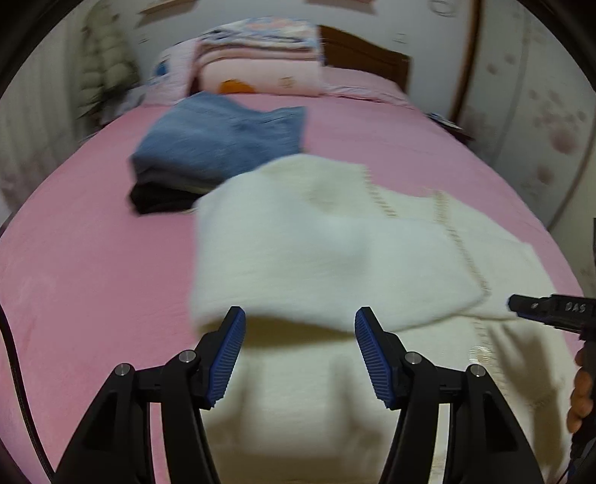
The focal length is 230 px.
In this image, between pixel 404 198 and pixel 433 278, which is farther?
pixel 404 198

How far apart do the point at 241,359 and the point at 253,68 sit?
1.227 m

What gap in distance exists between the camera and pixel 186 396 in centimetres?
5.2

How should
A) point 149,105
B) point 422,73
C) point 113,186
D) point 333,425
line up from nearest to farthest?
point 333,425 → point 113,186 → point 149,105 → point 422,73

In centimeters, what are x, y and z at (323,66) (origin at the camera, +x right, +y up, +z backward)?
(18.0, 123.9, -129.5)

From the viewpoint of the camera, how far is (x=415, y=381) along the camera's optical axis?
0.194 feet

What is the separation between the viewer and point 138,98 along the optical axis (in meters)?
1.099

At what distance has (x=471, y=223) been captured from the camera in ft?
1.087

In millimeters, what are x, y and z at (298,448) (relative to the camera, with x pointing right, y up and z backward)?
(0, -133, -106)

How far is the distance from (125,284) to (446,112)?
2412 mm

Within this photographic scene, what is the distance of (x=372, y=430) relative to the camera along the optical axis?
117 mm

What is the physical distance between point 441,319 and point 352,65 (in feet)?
5.798

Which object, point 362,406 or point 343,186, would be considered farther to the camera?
point 343,186

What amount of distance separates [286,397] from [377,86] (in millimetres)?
1660

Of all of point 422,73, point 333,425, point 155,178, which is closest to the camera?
point 333,425

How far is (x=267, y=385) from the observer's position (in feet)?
0.457

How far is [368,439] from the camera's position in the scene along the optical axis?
11.2 cm

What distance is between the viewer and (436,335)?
0.176 meters

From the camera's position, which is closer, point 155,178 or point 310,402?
point 310,402

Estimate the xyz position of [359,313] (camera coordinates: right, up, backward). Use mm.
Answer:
(30, -35, -107)

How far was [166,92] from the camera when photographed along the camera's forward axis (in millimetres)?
869

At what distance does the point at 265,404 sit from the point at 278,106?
931 mm

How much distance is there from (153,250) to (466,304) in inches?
14.36
